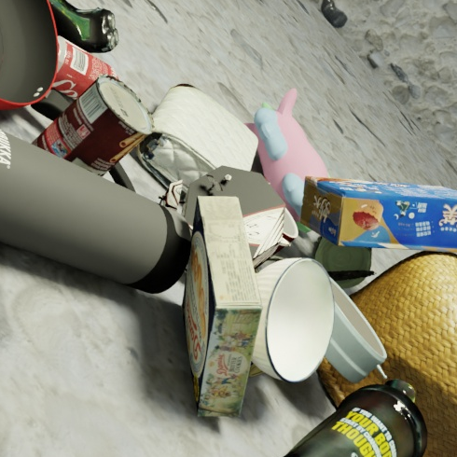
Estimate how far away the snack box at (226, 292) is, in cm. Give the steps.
Endpoints: (221, 196), (221, 417)
True size ≈ 19.8 cm
Size in pixels = 417 - 196 = 221 px
Focal length ≈ 860 px
Depth = focal length · true size / size in pixels = 860 · 19.8 / 221 = 77.0 cm
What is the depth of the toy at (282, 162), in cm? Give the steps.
Endpoints: (257, 110), (299, 220)
True size ≈ 17.7 cm
Size in pixels = √((299 - 257)² + (220 - 110)²) = 118 px
Depth = focal length · true size / size in pixels = 860 · 17.7 / 118 = 129.0 cm
